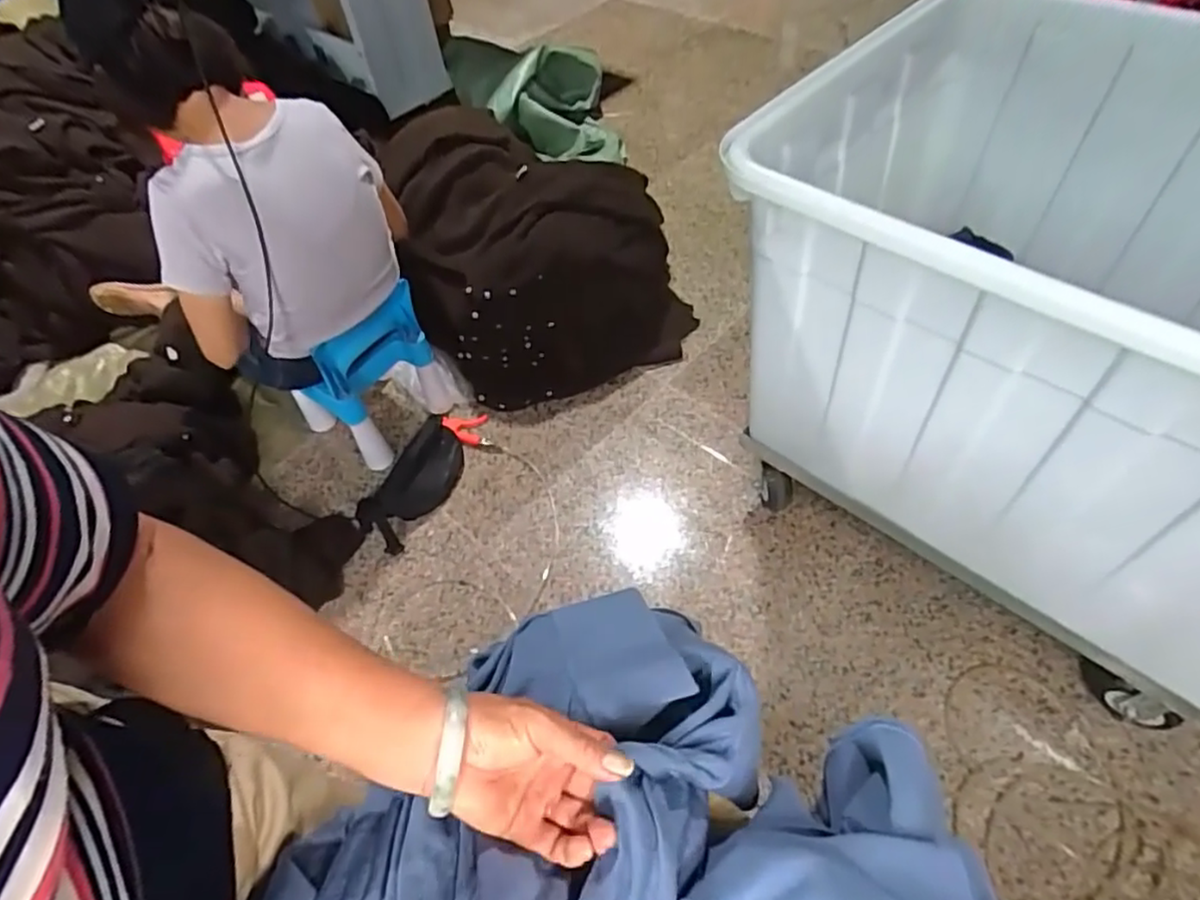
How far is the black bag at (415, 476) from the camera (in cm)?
150.4
